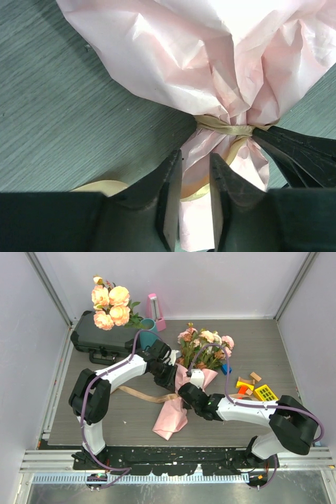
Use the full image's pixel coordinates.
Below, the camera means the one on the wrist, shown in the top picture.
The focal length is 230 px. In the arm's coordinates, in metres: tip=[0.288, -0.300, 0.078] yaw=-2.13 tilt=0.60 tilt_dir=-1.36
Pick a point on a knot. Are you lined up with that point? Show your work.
Knot: pixel (228, 127)
Going straight down, the gripper lands at: (163, 119)
Error right in the image ≈ 0.031 m
Error up in the image ≈ 0.010 m (as if seen from straight overhead; perspective puts the point's pixel below the landing spot)
Image right, in the arm's axes = (cos(yaw), sin(yaw)) = (cos(-2.13), sin(-2.13)) = (-0.531, -0.848)
Image up, in the arm's axes = (-sin(yaw), cos(yaw)) = (0.848, -0.531)
Move = error right × image right + error up × image up = 0.031 × (-0.531, -0.848) + 0.010 × (0.848, -0.531) = (-0.008, -0.032) m
Goal = tip + move = (0.288, -0.300) + (-0.008, -0.032) = (0.280, -0.332) m
Distance to move = √((-0.008)² + (-0.032)²) = 0.033 m
Lined up (within 0.02 m)? 0.033 ≥ 0.02, so no
